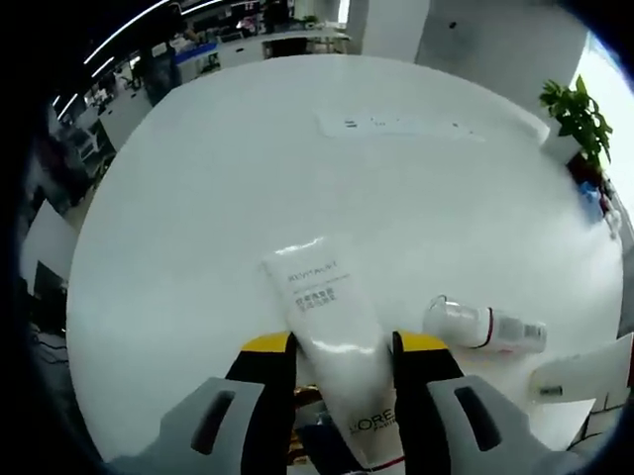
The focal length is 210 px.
distance the white squeeze tube at 327,327 to the round white desk at 198,218 (millimetres) ... 148
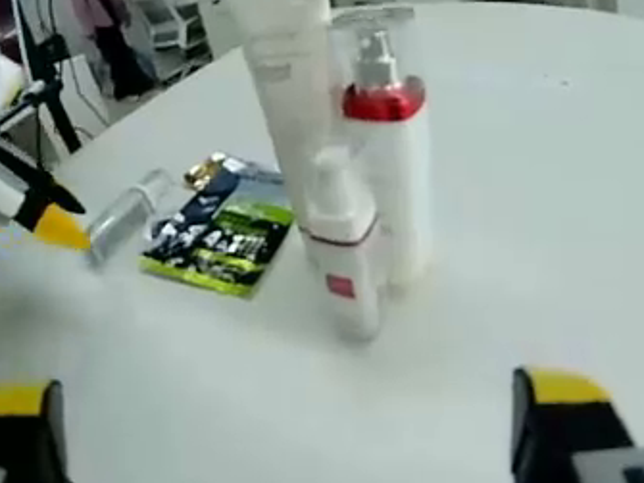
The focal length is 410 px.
distance the smaller bottle at 339,251 to the red-collared pump bottle at 383,154 (millimetres) ... 52
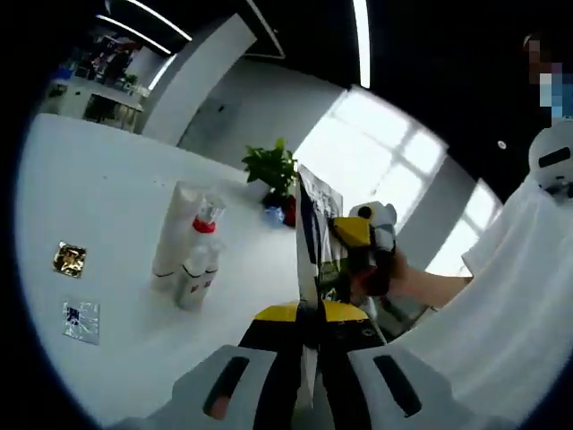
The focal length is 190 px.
distance the spot at pixel 245,63 to the red-collared pump bottle at 201,235 (millimetres) ... 3870
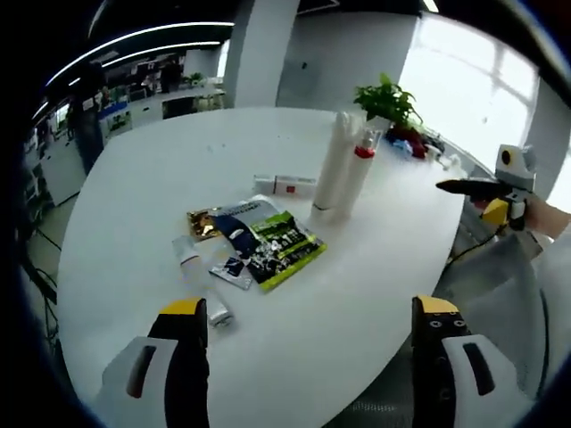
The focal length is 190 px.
distance the white box at 285,185 to the red collar at 364,152 (millimetres) ... 152
